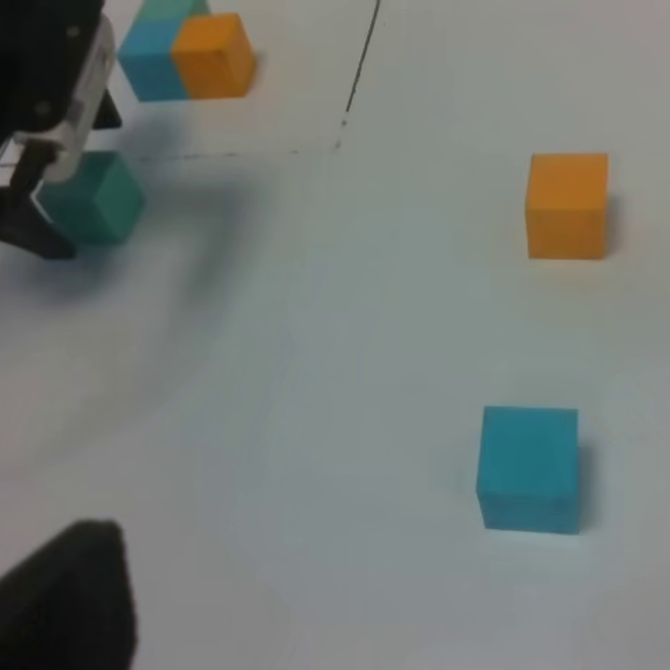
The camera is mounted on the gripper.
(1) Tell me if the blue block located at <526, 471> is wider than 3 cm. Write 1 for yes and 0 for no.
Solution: 1
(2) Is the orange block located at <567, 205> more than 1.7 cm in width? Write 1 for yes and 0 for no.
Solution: 1
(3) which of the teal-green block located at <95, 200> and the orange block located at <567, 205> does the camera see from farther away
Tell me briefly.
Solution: The teal-green block, it's more distant.
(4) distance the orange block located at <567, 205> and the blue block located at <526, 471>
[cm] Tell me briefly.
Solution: Estimated: 15 cm.
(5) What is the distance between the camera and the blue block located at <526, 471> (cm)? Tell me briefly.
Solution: 35 cm or so.
